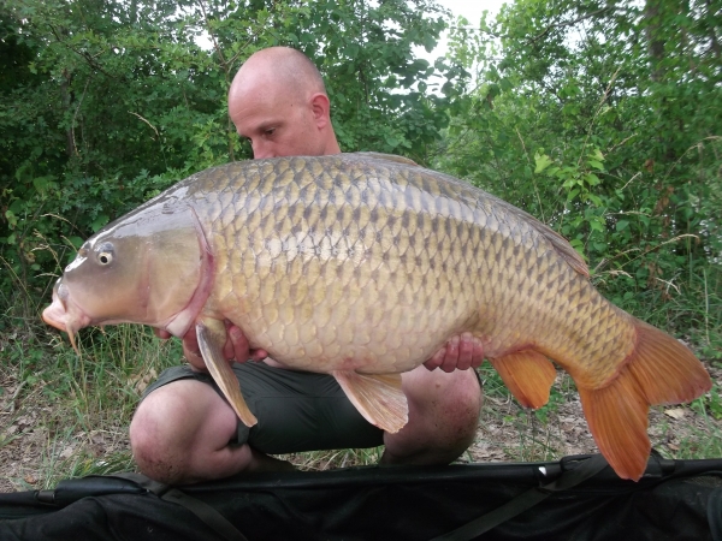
* **the black shorts camera depth (m):** 1.84
* **closer one (the surface at <443, 242>, the man):** surface at <443, 242>
* **camera depth of the surface at <682, 415> (m):** 2.43
* **nearer of the surface at <537, 331> and the surface at <437, 453>:** surface at <537, 331>
